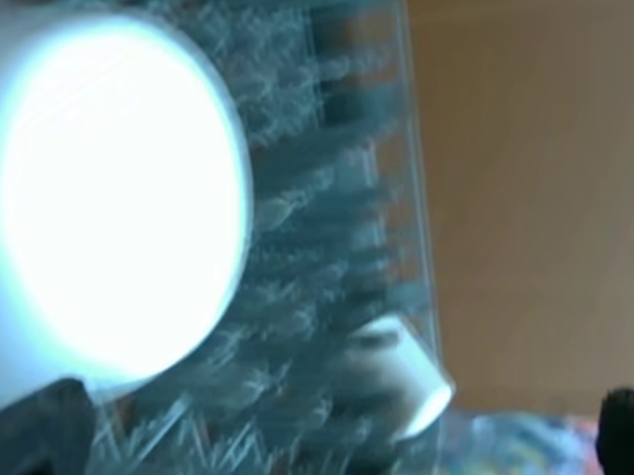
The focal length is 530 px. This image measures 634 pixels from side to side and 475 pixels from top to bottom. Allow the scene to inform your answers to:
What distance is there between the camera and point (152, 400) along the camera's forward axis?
273 millimetres

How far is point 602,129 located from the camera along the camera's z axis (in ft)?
2.127

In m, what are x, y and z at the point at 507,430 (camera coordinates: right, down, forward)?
(0.305, 0.307, 0.840)

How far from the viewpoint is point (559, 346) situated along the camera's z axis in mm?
763

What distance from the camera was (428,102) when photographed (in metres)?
0.712

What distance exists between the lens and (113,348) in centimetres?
13.5

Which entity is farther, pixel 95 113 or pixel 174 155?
pixel 174 155

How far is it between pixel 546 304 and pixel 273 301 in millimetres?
510

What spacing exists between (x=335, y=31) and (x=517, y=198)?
394 millimetres

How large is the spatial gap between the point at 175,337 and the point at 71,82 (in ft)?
0.242

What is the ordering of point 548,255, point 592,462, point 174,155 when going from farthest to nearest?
point 592,462 → point 548,255 → point 174,155

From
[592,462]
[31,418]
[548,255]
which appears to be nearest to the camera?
[31,418]

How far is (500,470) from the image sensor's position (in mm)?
868

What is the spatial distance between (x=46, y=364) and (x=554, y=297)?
0.738 meters

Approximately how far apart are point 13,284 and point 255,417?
275mm

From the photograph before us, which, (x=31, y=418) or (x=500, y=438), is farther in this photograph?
(x=500, y=438)

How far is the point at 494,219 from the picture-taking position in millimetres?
735

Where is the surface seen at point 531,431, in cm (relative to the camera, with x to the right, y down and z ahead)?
(33.9, 30.6, 82.6)

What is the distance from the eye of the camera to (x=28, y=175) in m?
0.114

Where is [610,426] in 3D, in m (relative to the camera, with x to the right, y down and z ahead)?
(0.051, 0.033, 0.090)

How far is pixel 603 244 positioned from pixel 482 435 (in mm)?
371

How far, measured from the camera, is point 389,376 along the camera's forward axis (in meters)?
0.445

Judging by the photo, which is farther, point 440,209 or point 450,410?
point 450,410
